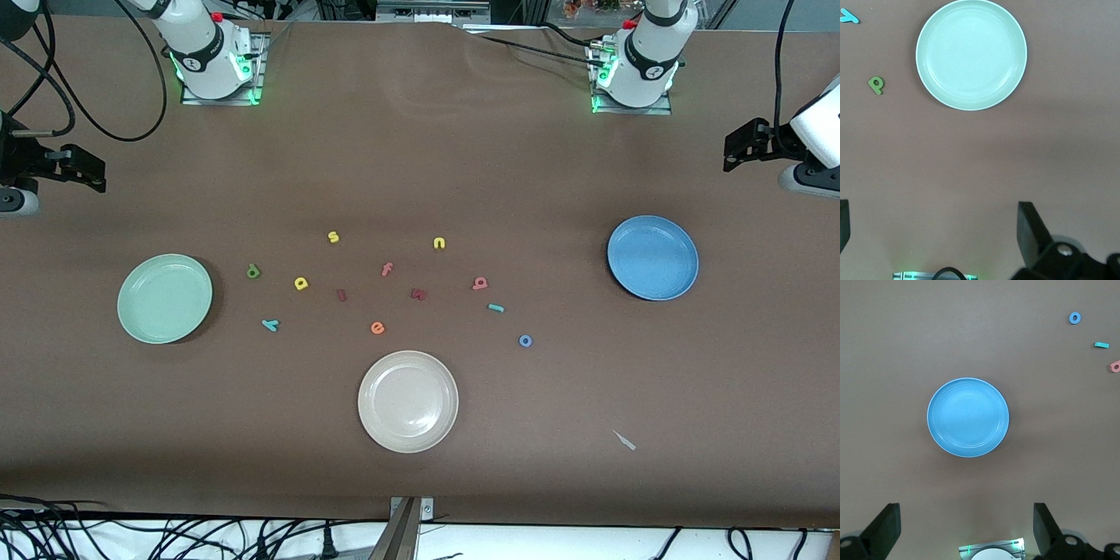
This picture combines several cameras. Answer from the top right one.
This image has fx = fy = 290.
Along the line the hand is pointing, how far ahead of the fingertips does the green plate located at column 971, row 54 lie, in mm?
379 millimeters
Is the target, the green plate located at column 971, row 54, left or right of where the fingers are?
right
